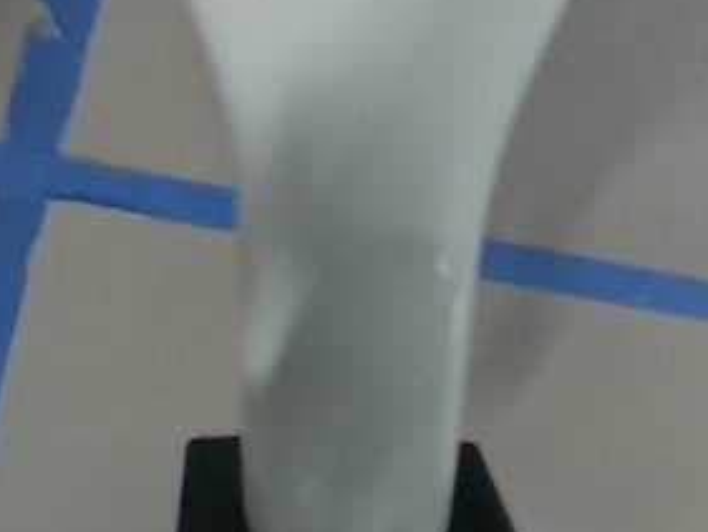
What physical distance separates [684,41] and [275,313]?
90 millimetres

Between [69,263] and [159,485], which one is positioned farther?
[159,485]

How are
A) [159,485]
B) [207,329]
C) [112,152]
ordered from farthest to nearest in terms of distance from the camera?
[159,485], [207,329], [112,152]

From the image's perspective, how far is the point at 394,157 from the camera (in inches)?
5.25

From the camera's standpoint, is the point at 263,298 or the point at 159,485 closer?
the point at 263,298

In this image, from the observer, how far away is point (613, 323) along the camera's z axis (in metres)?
0.235

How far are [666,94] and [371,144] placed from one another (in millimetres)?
81

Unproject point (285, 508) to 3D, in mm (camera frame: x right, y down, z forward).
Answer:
(-8, 29, 141)

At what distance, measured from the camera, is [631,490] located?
0.277 m

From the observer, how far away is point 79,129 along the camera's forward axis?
186 millimetres

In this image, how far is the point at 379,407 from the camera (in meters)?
0.139

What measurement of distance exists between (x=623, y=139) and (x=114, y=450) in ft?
0.394

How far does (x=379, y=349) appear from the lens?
13.7 centimetres

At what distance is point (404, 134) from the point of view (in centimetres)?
13.3

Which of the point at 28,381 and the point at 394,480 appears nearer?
the point at 394,480

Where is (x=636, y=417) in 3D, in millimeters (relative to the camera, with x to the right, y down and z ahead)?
(59, 32, 257)

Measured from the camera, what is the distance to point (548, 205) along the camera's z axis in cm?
21.1

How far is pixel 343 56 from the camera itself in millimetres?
131

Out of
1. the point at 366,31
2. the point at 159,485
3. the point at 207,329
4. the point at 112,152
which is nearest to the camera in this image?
the point at 366,31

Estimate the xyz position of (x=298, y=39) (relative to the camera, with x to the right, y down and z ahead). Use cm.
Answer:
(-0.6, -2.6, 13.2)

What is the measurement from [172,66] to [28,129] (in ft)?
0.085

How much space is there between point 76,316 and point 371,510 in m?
0.093
